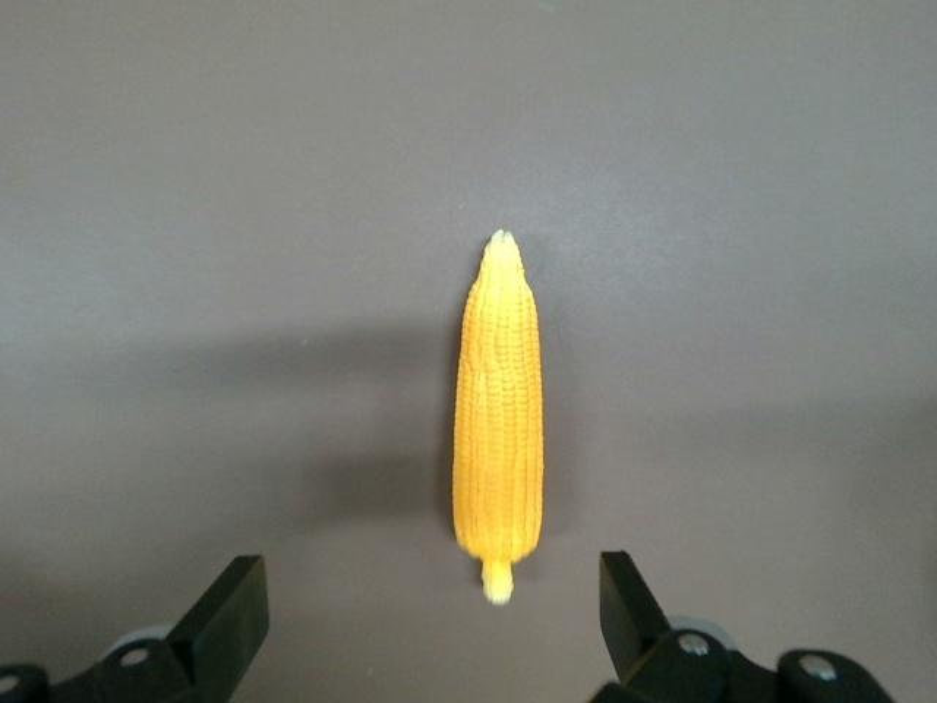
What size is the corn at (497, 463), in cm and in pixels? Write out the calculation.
Physical size ≈ 20.3 cm
Edge pixels: (497, 232), (497, 604)
Size in pixels = 604 − 232 = 372 px
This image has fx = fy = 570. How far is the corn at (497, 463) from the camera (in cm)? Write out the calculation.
Depth = focal length × physical size ÷ size in pixels = 570 × 20.3 ÷ 372 = 31.1 cm
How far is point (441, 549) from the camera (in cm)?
34.0
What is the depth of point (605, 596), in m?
0.142
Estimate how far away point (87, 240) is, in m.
0.321
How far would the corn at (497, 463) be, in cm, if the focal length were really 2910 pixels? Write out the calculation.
Depth = focal length × physical size ÷ size in pixels = 2910 × 20.3 ÷ 372 = 158.8 cm
